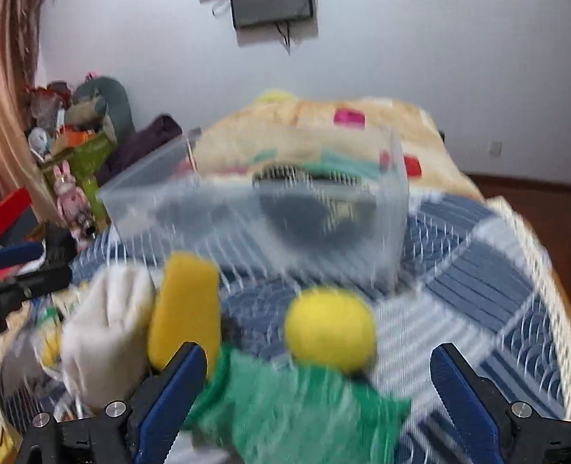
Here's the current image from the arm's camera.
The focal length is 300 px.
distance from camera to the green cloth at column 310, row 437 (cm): 9
